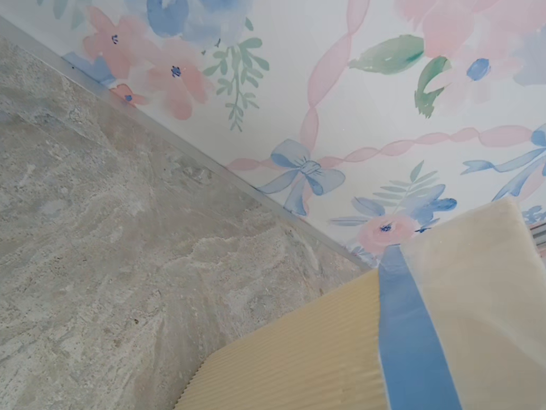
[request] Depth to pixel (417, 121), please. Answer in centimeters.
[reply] 52.5 cm
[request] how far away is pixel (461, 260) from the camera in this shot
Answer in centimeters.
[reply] 17.6 cm
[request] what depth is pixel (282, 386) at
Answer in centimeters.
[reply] 22.1 cm
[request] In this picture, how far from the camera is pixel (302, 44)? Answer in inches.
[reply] 17.0 in
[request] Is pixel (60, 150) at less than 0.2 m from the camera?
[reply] no
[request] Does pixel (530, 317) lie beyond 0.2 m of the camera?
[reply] no
